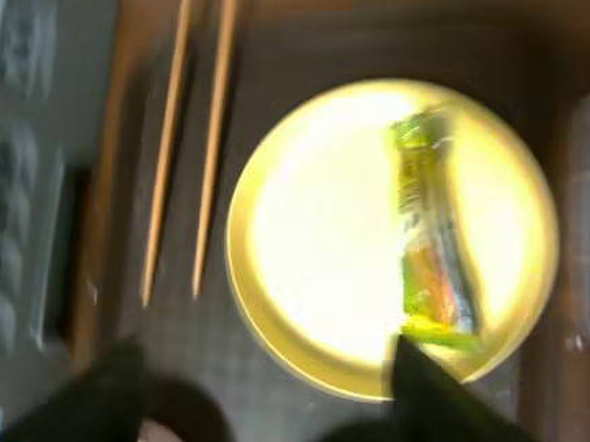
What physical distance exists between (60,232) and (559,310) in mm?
341

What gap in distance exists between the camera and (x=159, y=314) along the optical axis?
323 mm

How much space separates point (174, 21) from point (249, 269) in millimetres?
210

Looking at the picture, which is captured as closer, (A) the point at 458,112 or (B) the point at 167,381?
(A) the point at 458,112

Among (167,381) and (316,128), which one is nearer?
(316,128)

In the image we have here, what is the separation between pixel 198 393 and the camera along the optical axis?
30.8 cm

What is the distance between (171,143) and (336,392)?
0.687 feet

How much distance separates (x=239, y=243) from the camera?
0.962 feet

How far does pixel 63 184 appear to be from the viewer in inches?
13.21

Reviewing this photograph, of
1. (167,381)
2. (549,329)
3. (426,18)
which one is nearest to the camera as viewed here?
(549,329)

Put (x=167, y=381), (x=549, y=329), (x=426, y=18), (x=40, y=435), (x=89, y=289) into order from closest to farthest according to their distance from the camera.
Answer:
1. (x=40, y=435)
2. (x=549, y=329)
3. (x=426, y=18)
4. (x=167, y=381)
5. (x=89, y=289)

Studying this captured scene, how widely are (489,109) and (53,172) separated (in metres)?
0.306

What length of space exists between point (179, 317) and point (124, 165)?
128mm

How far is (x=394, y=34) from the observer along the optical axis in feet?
0.942

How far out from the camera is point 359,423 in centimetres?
27.4

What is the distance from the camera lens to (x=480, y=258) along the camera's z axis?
10.20 inches

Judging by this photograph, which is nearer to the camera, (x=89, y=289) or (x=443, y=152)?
(x=443, y=152)

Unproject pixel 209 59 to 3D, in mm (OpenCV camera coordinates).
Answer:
(-65, -123, 330)

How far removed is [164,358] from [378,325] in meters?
0.156

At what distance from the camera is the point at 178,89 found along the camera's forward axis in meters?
0.333

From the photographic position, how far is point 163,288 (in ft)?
1.062

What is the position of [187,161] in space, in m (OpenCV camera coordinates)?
(-0.081, -0.045, 0.327)

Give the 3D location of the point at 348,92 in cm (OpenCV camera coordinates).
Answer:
(3.3, -8.0, 27.5)
